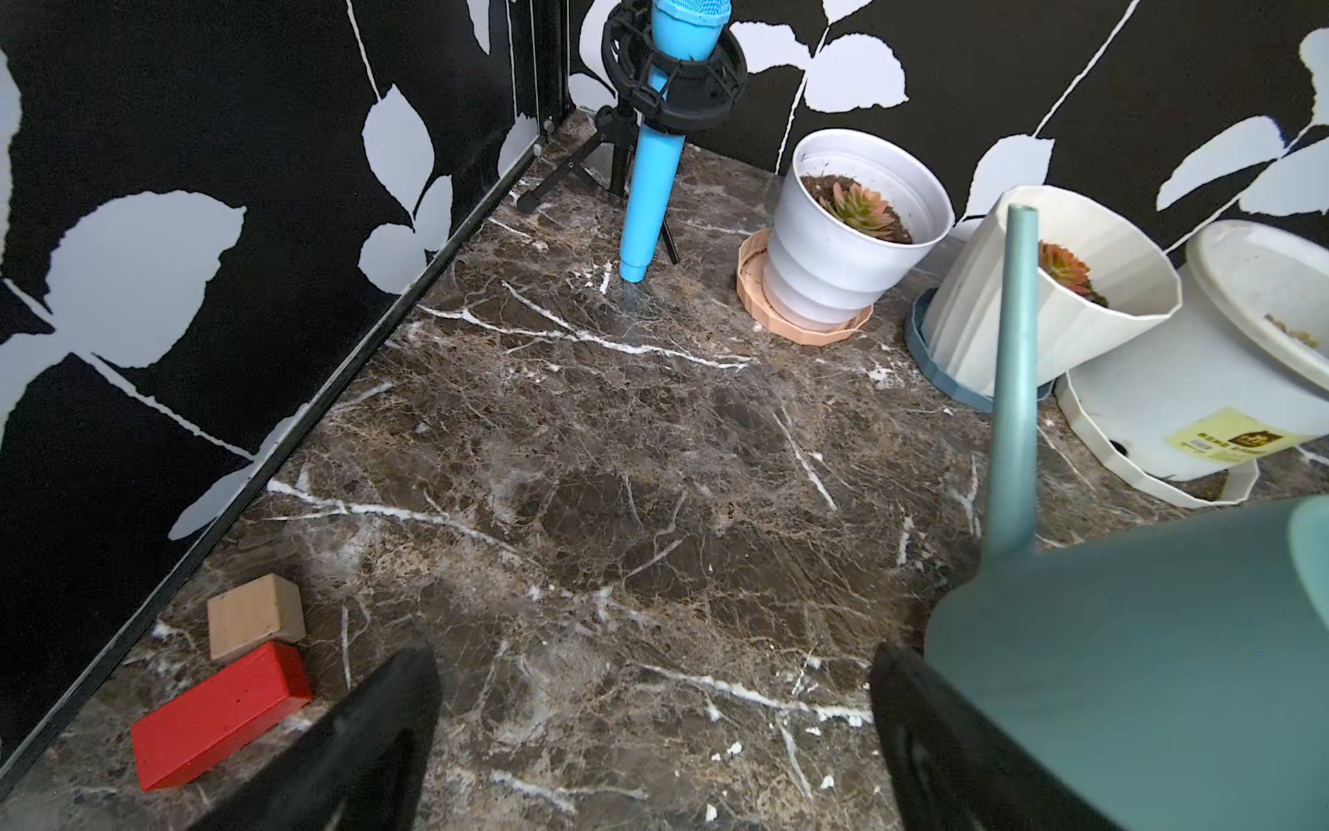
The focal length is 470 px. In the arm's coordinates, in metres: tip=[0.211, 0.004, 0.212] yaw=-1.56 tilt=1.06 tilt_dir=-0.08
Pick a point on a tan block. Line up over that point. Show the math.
Tan block: at (256, 615)
Going straight down, the gripper lands at: (594, 710)
Error right in the picture ≈ -0.176 m
Error up in the picture ≈ 0.036 m
Picture right, in the arm's axes = (cos(yaw), sin(yaw)) = (cos(-1.56), sin(-1.56)) = (0.011, -1.000)
Picture up, in the arm's axes = (-sin(yaw), cos(yaw)) = (1.000, 0.011)
Move = error right · picture right + error up · picture up = -0.176 · (0.011, -1.000) + 0.036 · (1.000, 0.011) = (0.034, 0.176) m
New position = tip + move = (0.211, 0.004) + (0.034, 0.176) = (0.245, 0.180) m
Distance to move = √(0.034² + 0.176²) = 0.179 m
Lined up already (within 0.02 m)? 0.179 ≥ 0.02, so no
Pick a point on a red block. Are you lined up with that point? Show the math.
Red block: at (228, 711)
Going straight down, the gripper lands at: (594, 710)
Error right in the picture ≈ -0.171 m
Error up in the picture ≈ -0.002 m
Picture right, in the arm's axes = (cos(yaw), sin(yaw)) = (cos(-1.56), sin(-1.56)) = (0.011, -1.000)
Picture up, in the arm's axes = (-sin(yaw), cos(yaw)) = (1.000, 0.011)
Move = error right · picture right + error up · picture up = -0.171 · (0.011, -1.000) + (-0.002) · (1.000, 0.011) = (-0.004, 0.171) m
New position = tip + move = (0.211, 0.004) + (-0.004, 0.171) = (0.207, 0.175) m
Distance to move = √((-0.004)² + 0.171²) = 0.171 m
Lined up (within 0.02 m)? 0.171 ≥ 0.02, so no
